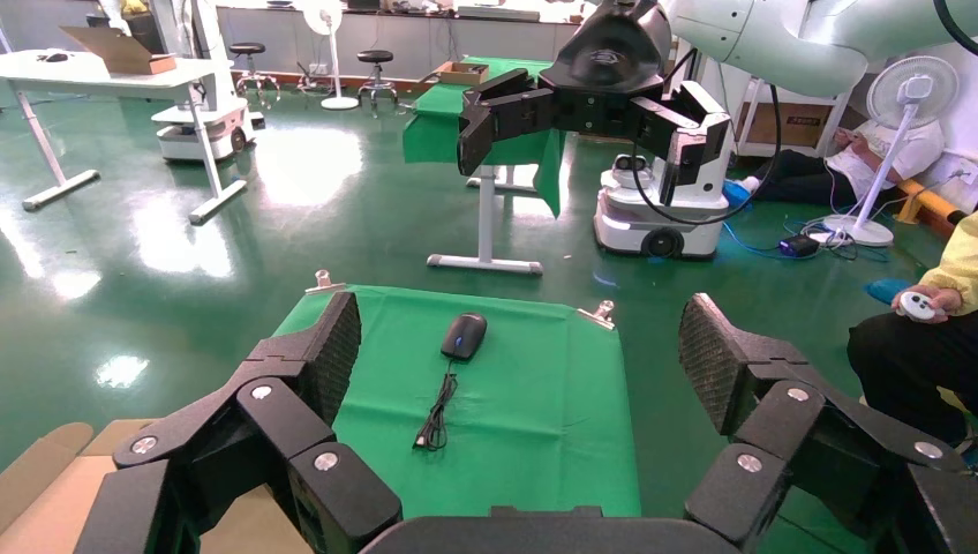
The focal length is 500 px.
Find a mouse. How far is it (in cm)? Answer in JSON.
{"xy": [464, 334], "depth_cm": 82.6}
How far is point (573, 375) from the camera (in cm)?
79.8
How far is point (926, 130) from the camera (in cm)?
269.0
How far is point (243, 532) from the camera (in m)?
0.558
